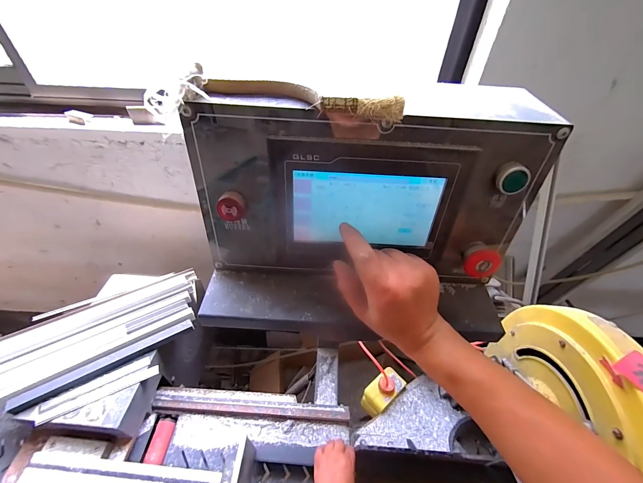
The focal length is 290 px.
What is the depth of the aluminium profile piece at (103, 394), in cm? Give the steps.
Endpoints: (35, 422), (158, 367)
Real size ≈ 28.7 cm
Size in pixels = √((158 − 35)² + (422 − 367)²) = 135 px
Distance = focal length × real size / size in pixels = 290 × 28.7 / 135 = 61.7 cm
